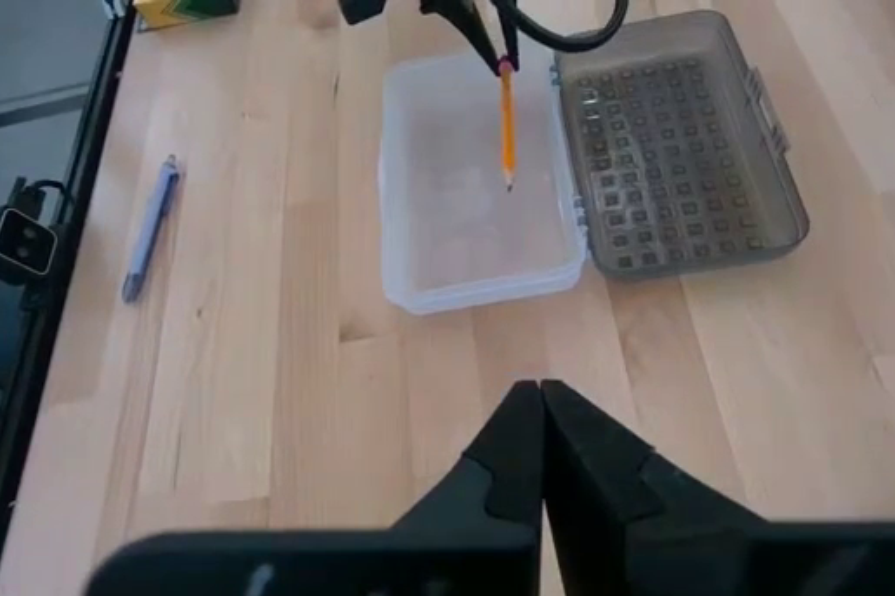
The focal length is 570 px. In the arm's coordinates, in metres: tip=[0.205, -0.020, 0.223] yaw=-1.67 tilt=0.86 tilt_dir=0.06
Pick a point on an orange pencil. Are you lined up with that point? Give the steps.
Orange pencil: pixel (506, 66)
Spot straight below the gripper: (584, 538)
Error right in the image ≈ -0.034 m
Error up in the image ≈ 0.329 m
Image right, in the arm's axes = (cos(yaw), sin(yaw)) = (cos(-1.67), sin(-1.67)) = (-0.099, -0.995)
Image up, in the arm's axes = (-sin(yaw), cos(yaw)) = (0.995, -0.099)
Move = error right * image right + error up * image up = -0.034 * (-0.099, -0.995) + 0.329 * (0.995, -0.099) = (0.331, 0.001) m
Goal = tip + move = (0.205, -0.020) + (0.331, 0.001) = (0.536, -0.019) m
Length of the move = sqrt(0.331^2 + 0.001^2) = 0.331 m
Lined up (within 0.02 m)? 0.331 >= 0.02, so no
